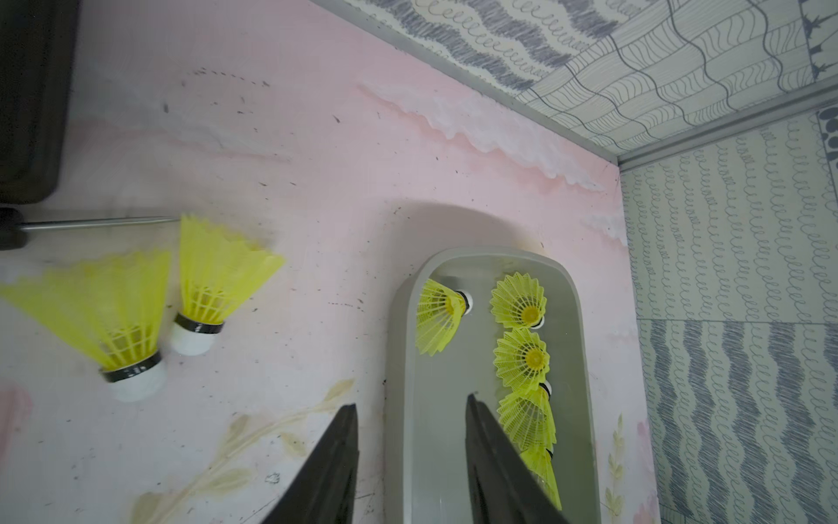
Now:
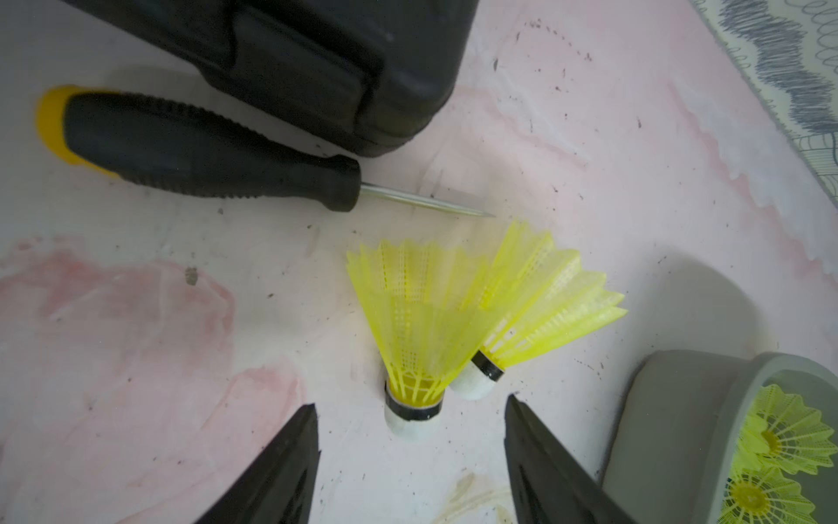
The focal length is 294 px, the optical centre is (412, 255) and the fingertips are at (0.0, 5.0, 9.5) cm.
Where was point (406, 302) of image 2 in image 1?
[96, 301]
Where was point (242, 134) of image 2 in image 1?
out of view
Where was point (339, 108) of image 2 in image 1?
out of view
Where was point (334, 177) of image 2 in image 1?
out of view
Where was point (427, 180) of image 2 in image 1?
[118, 206]
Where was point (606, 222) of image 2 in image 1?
[327, 196]
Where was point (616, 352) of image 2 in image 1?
[373, 287]
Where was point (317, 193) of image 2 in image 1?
out of view
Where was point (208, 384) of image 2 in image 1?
out of view
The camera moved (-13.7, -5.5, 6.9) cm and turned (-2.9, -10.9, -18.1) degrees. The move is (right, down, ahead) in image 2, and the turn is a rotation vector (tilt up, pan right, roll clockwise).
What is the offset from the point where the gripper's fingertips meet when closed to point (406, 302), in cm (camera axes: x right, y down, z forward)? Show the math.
Match in image 1: (96, 301)
Lens distortion: small
Without the rotation = (96, 301) rotated by (2.9, 10.9, 18.1) degrees = (199, 203)
Parallax in x = 199 - 406 = -207 px
Pixels from centre = 199 - 412 = -213 px
Depth = (focal length * move right - pixels from centre * move ahead) / parallax = (294 * (-13.7) - (-213) * 6.9) / (-207) = (-4027.8 - (-1469.7)) / (-207) = -2558.1 / (-207) = 12.4 cm
Right of the camera = (x - centre x) * depth / focal length = (406 - 412) * 12.4 / 294 = -0.3 cm
Down from the camera = (y - centre y) * depth / focal length = (302 - 255) * 12.4 / 294 = 2.0 cm
From the fingertips = (right, down, depth) - fingertips = (-0.3, 2.0, 12.4) - (0.0, 5.0, 9.5) = (-0.3, -3.0, 2.9) cm
Between the fingers? no
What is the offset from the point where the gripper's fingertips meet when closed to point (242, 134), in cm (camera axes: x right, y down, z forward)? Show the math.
Match in image 1: out of view, so can't triangulate
Estimated depth ~ 9.5 cm
Right of the camera ~ -5.5 cm
Down from the camera ~ -3.6 cm
From the fingertips = (right, down, depth) - fingertips = (-5.5, -3.6, 9.5) - (0.0, 5.0, 9.5) = (-5.5, -8.6, 0.0) cm
Between the fingers? no
